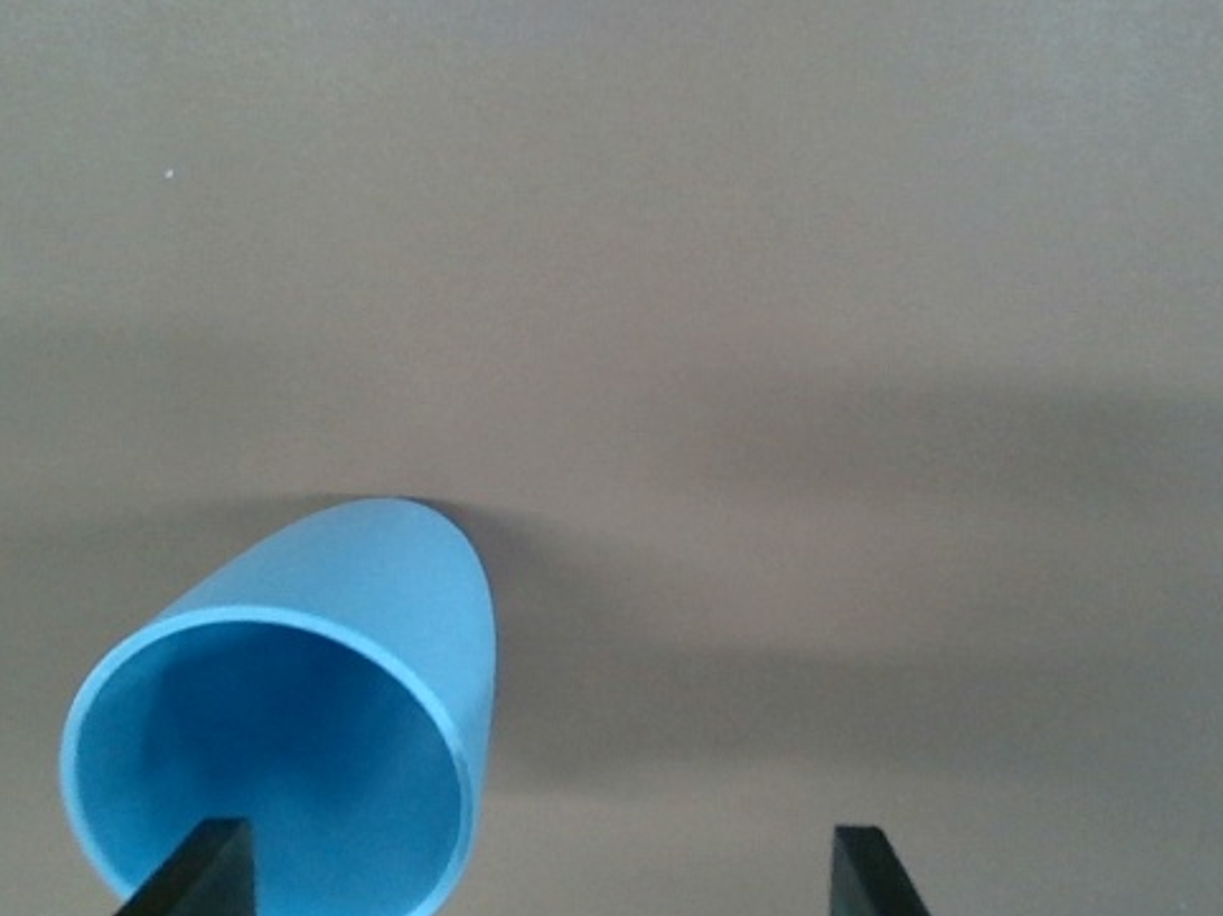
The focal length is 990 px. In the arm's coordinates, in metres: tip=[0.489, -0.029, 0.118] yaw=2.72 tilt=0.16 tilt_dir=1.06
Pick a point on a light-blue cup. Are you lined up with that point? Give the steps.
Light-blue cup: at (308, 695)
Where the gripper would land: (580, 582)
Error right in the picture ≈ -0.071 m
Error up in the picture ≈ -0.020 m
Picture right, in the arm's axes = (cos(yaw), sin(yaw)) = (cos(2.72), sin(2.72)) = (-0.912, 0.409)
Picture up, in the arm's axes = (-sin(yaw), cos(yaw)) = (-0.409, -0.912)
Move = error right · picture right + error up · picture up = -0.071 · (-0.912, 0.409) + (-0.020) · (-0.409, -0.912) = (0.073, -0.011) m
Target = tip + move = (0.489, -0.029) + (0.073, -0.011) = (0.562, -0.040) m
Length of the move = √(0.073² + (-0.011)²) = 0.074 m
Lined up (within 0.02 m)? 0.074 ≥ 0.02, so no
